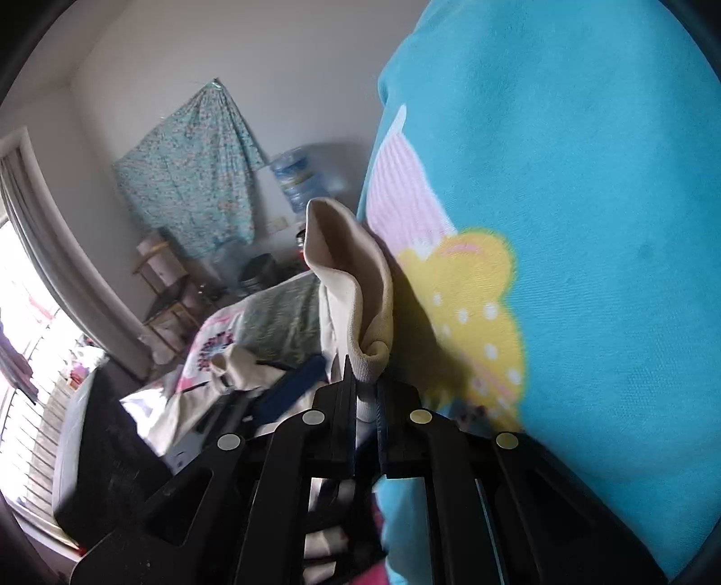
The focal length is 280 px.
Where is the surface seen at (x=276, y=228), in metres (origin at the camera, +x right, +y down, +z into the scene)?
(-0.685, -0.492, 1.929)

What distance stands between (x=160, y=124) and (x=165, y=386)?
1827 millimetres

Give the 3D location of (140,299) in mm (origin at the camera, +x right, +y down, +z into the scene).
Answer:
(-1819, 26, 1660)

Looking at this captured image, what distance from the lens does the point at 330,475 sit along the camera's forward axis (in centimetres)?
6.5

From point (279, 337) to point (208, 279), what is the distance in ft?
6.34

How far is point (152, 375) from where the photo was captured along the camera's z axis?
65.74 inches

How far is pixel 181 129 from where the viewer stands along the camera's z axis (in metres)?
1.35

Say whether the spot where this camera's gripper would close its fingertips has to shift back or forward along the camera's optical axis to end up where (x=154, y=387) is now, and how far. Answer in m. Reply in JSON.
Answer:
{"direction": "forward", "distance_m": 0.629}

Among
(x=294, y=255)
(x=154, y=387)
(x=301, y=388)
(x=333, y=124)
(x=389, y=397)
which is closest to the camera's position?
(x=389, y=397)

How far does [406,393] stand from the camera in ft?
0.30

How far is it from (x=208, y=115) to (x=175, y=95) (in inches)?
14.11

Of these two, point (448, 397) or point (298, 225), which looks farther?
point (298, 225)

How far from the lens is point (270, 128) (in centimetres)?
146.1

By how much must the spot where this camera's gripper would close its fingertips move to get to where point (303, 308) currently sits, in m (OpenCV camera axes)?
(-0.144, -0.009, 0.470)

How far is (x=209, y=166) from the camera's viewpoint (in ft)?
5.14

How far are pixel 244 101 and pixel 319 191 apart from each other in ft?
2.71

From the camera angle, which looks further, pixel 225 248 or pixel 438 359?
pixel 225 248

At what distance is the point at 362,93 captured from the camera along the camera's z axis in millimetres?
1359

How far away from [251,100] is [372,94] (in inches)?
30.13

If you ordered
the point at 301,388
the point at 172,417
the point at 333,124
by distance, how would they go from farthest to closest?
the point at 333,124 → the point at 172,417 → the point at 301,388

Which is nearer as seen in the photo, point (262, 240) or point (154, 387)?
point (154, 387)

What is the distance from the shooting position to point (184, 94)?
3.892 ft

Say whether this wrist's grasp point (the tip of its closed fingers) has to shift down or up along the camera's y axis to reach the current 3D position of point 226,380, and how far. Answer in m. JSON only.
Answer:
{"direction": "down", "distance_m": 0.143}

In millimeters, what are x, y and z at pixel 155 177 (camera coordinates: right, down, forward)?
(-1652, -912, 1536)

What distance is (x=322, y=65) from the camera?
1219mm

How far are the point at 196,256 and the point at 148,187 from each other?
0.75 meters

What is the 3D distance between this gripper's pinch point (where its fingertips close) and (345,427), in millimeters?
54
